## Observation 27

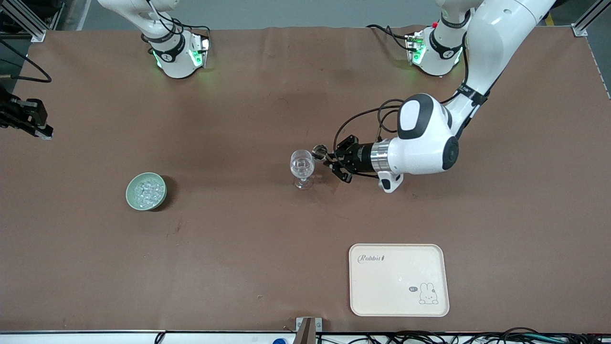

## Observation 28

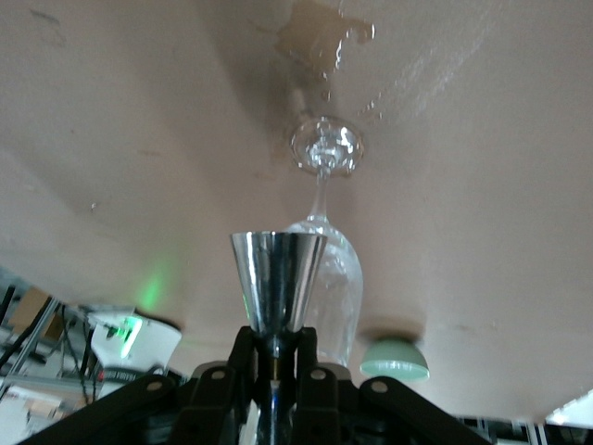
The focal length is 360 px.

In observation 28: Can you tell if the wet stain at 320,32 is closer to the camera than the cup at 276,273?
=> nope
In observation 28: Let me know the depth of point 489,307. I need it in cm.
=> 54.9 centimeters
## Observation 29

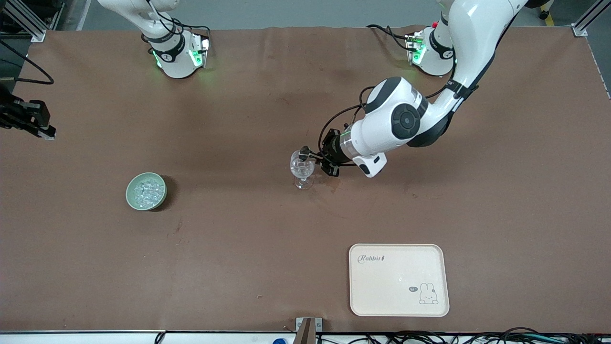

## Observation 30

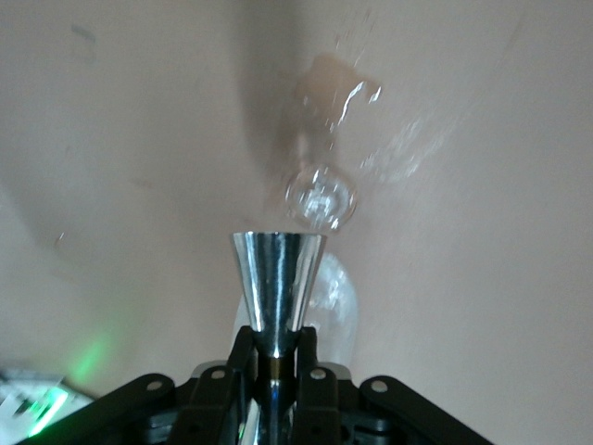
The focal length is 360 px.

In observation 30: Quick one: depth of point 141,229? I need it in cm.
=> 40.9 centimeters
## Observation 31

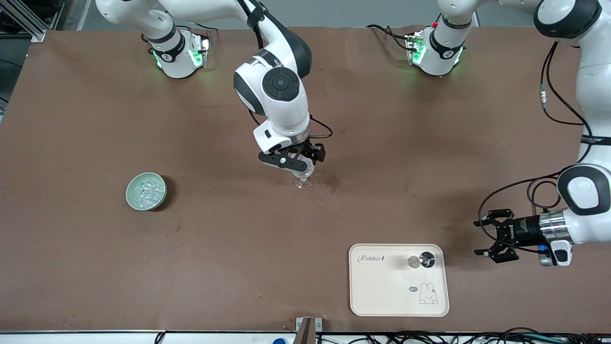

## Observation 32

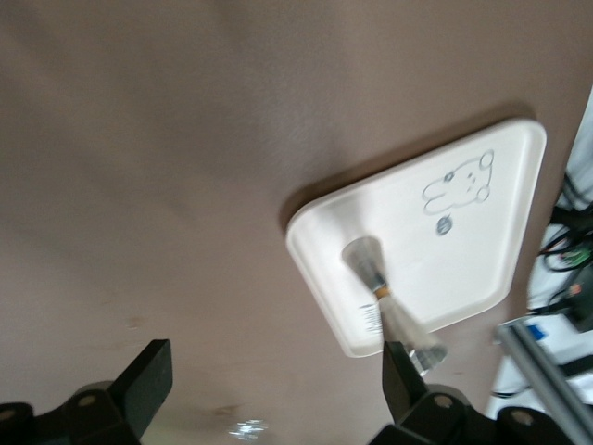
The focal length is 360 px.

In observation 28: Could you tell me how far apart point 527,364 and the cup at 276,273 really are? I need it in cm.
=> 80.7 centimeters
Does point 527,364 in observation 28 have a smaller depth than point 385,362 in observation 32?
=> nope
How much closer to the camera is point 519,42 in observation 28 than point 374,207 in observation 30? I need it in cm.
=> 10.7 centimeters
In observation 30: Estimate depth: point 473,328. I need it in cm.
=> 42.1 centimeters
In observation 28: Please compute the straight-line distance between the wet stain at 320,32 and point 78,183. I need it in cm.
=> 34.8 centimeters
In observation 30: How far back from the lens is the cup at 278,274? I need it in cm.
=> 13.1 centimeters
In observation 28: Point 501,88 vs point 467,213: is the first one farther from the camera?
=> nope
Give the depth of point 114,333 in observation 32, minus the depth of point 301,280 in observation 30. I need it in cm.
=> 20.7 centimeters
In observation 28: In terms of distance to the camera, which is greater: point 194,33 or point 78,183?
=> point 78,183
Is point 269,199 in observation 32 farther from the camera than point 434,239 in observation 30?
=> nope
